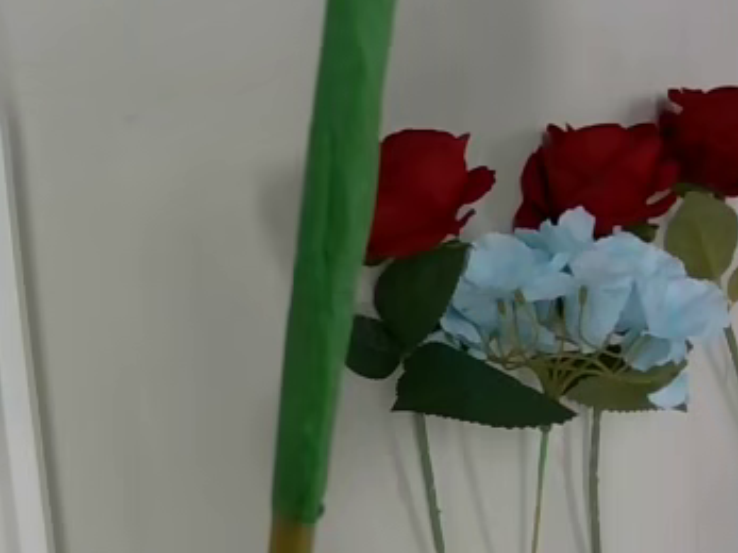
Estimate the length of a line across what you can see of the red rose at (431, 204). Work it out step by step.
True span: about 5.8 cm
Edges: (426, 249), (441, 133)
Span in pixels = sqrt((441 - 426)^2 + (249 - 133)^2) = 117 px
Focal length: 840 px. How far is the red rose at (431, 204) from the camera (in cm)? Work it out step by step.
Distance from the camera = focal length * true span / span in pixels = 840 * 5.8 / 117 = 41.6 cm
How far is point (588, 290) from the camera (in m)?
0.425
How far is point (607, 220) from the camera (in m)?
0.473
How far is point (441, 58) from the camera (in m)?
0.478
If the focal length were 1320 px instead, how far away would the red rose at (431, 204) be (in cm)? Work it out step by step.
Distance from the camera = focal length * true span / span in pixels = 1320 * 5.8 / 117 = 65.4 cm
